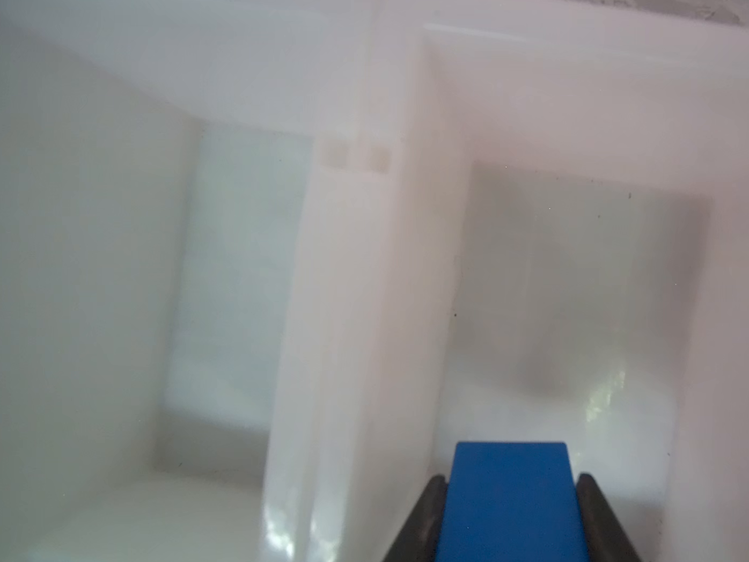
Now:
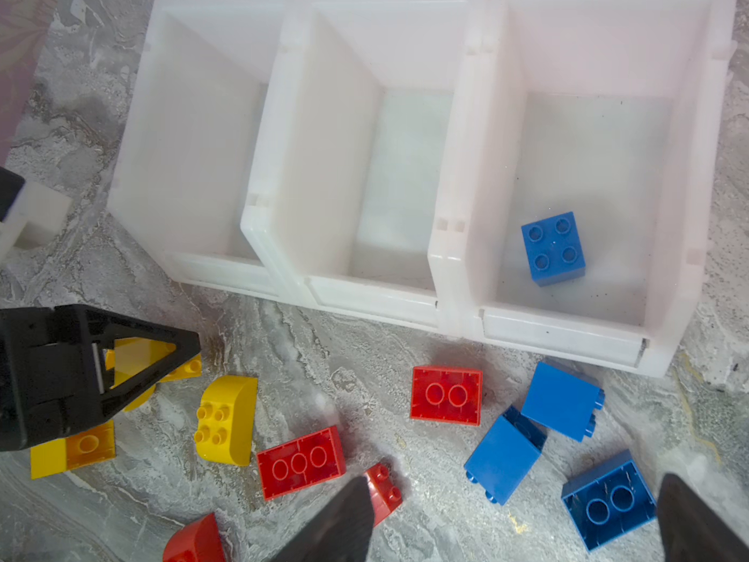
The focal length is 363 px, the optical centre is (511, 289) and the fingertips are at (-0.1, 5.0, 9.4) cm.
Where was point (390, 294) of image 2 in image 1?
out of view
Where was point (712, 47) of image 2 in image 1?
out of view
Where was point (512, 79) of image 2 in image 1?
[438, 161]
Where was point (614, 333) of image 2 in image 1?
out of view
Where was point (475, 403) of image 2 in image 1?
out of view
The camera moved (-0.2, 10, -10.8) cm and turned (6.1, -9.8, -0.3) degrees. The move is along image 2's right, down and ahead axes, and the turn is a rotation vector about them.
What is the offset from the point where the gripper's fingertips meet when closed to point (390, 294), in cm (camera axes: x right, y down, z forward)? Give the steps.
Match in image 1: out of view, so can't triangulate
Depth ≈ 22.7 cm
Right of the camera = (x - centre x) × depth / focal length = (390 - 511) × 22.7 / 363 = -7.6 cm
Down from the camera = (y - centre y) × depth / focal length = (294 - 289) × 22.7 / 363 = 0.3 cm
From the fingertips = (right, down, depth) - fingertips = (-7.6, 0.3, 22.7) - (-0.1, 5.0, 9.4) = (-7.5, -4.7, 13.3) cm
Between the fingers? no
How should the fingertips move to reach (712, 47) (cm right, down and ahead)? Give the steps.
Match in image 1: out of view, so can't triangulate
Depth ≈ 16.6 cm
Right of the camera ≈ 9.2 cm
Down from the camera ≈ -10.4 cm
From the fingertips = (right, down, depth) - fingertips = (9.2, -10.4, 16.6) - (-0.1, 5.0, 9.4) = (9.3, -15.4, 7.2) cm
Between the fingers? no
